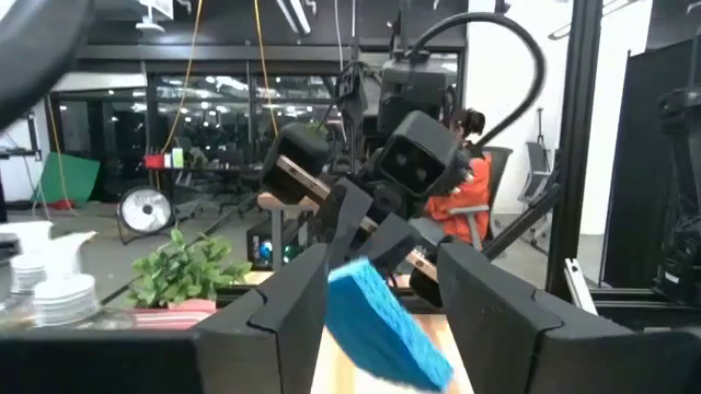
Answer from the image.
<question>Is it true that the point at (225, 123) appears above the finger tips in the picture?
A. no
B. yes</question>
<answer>B</answer>
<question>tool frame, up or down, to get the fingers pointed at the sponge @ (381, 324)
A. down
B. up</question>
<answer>A</answer>
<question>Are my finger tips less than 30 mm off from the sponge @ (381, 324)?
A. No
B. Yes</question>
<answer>A</answer>
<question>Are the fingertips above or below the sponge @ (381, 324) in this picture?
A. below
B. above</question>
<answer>B</answer>
